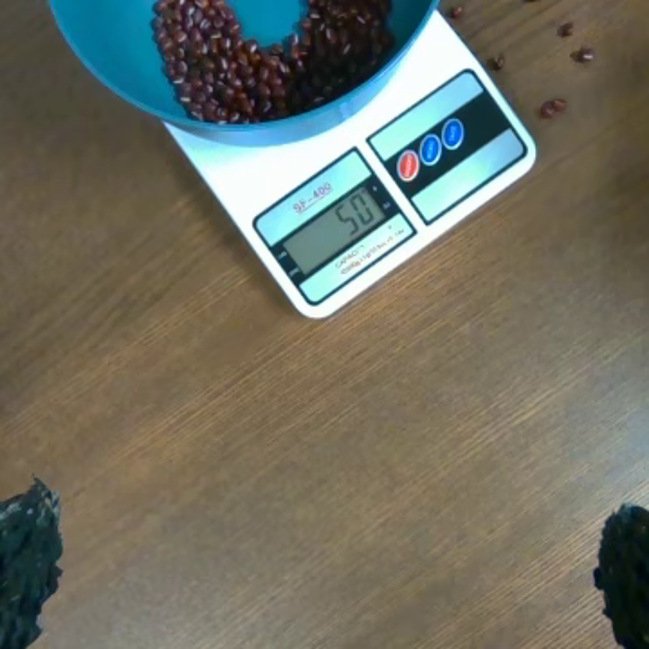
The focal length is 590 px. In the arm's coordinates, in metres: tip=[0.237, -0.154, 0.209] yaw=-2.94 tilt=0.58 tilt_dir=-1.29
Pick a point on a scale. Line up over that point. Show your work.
Scale: pixel (341, 199)
Spot straight below the gripper: (359, 438)
Offset right in the image: about -0.009 m
Offset up in the image: about 0.123 m
Image right, in the arm's axes = (cos(yaw), sin(yaw)) = (cos(-2.94), sin(-2.94)) = (-0.980, -0.200)
Image up, in the arm's axes = (-sin(yaw), cos(yaw)) = (0.200, -0.980)
Move = offset right * image right + offset up * image up = -0.009 * (-0.980, -0.200) + 0.123 * (0.200, -0.980) = (0.033, -0.119) m
Goal = tip + move = (0.237, -0.154) + (0.033, -0.119) = (0.270, -0.273) m
Length of the move = sqrt(0.033^2 + (-0.119)^2) = 0.123 m
Already lined up (within 0.02 m)? 0.123 >= 0.02, so no
